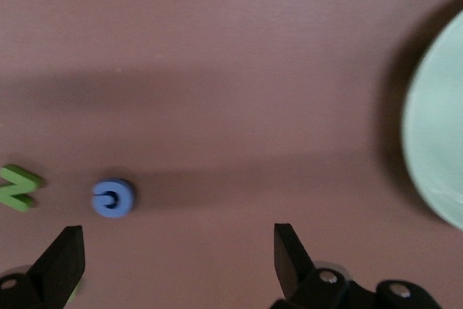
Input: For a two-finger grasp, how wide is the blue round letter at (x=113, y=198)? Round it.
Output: 3 centimeters or so.
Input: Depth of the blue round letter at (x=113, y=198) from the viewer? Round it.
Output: It's 26 centimeters away.
